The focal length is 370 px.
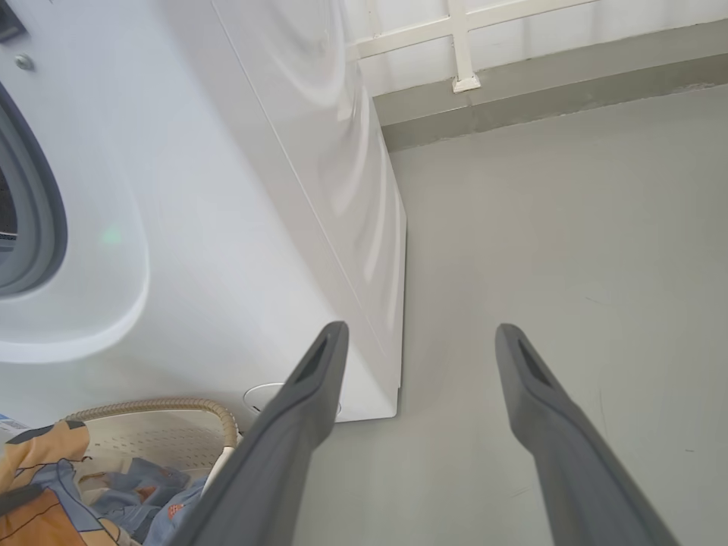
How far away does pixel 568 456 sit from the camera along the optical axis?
66 mm

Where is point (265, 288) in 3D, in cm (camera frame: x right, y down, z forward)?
(-7.2, 1.2, 29.0)

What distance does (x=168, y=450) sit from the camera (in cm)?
47.9

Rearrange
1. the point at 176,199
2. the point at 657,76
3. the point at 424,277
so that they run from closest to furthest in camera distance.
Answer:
the point at 176,199 < the point at 424,277 < the point at 657,76

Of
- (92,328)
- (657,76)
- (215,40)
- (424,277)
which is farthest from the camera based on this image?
(657,76)

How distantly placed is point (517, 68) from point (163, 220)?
0.974 meters

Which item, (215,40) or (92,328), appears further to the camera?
(92,328)

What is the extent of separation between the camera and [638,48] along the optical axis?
0.808 metres

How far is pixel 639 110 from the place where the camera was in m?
0.753

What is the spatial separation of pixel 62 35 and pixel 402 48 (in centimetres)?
87.0

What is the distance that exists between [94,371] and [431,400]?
360mm

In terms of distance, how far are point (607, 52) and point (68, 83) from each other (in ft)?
3.502

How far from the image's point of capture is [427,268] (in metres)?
0.619

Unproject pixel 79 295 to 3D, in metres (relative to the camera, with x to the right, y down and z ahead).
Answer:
(-0.242, 0.019, 0.346)

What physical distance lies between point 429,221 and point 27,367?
585 millimetres

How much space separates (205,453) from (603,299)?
1.757ft

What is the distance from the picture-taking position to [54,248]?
308mm

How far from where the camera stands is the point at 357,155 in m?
0.434

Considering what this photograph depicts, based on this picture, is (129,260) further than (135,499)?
No

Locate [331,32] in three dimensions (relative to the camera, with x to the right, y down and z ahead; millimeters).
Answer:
(-34, -261, 411)

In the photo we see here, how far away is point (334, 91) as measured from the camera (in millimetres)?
389

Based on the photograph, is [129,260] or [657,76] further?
[657,76]

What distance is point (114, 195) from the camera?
0.259 m
